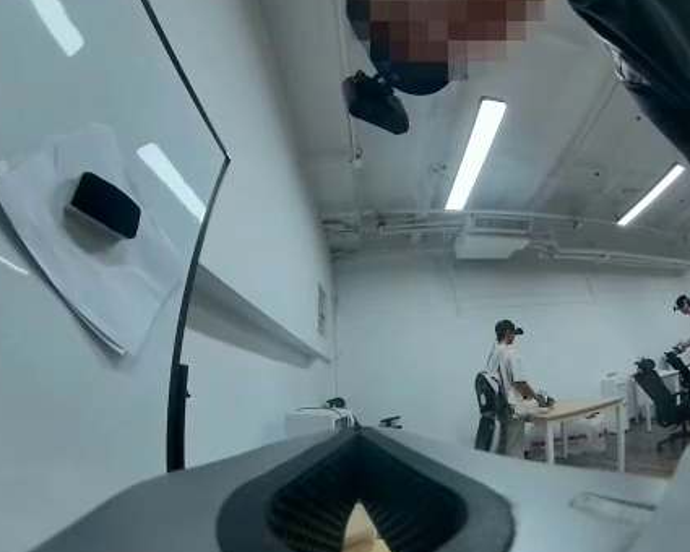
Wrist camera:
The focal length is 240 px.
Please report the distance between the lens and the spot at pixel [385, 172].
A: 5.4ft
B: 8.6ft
B
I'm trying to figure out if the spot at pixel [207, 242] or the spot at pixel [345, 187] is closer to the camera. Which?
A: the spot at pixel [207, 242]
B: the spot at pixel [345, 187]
A
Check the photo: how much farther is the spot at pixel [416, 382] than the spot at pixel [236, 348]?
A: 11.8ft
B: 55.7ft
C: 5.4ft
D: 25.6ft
C
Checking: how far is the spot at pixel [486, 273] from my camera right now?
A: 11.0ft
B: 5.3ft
A
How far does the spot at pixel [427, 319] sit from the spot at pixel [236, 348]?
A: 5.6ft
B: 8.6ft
B
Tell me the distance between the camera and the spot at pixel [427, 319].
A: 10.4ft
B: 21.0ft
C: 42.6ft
A
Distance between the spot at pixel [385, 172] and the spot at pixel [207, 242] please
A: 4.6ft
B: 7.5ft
B
